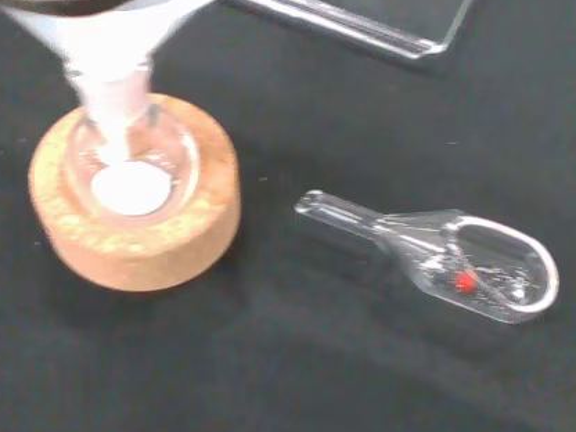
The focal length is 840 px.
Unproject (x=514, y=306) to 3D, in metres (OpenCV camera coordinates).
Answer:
(0.089, 0.036, 0.329)

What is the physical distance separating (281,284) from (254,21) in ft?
0.490

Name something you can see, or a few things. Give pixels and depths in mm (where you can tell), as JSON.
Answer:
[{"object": "round-bottom flask", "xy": [129, 173], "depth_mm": 322}, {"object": "small glass scoop", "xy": [445, 255]}]

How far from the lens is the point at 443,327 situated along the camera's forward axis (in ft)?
1.100

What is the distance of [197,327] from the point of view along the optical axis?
33.2 cm

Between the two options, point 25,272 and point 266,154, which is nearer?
point 25,272

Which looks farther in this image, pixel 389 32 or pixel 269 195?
pixel 389 32

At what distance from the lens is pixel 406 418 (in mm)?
314

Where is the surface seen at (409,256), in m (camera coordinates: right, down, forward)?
(0.049, 0.016, 0.339)

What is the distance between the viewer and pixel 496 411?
316 mm

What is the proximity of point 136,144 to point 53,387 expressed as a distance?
0.096 m

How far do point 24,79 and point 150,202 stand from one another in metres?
0.114

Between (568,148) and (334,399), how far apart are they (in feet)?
0.543

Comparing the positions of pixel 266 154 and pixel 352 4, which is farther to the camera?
pixel 352 4

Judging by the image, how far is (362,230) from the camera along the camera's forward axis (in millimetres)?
347

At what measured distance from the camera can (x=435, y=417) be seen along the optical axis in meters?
0.314

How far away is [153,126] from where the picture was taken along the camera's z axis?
31.2cm

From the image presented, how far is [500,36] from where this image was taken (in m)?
0.426
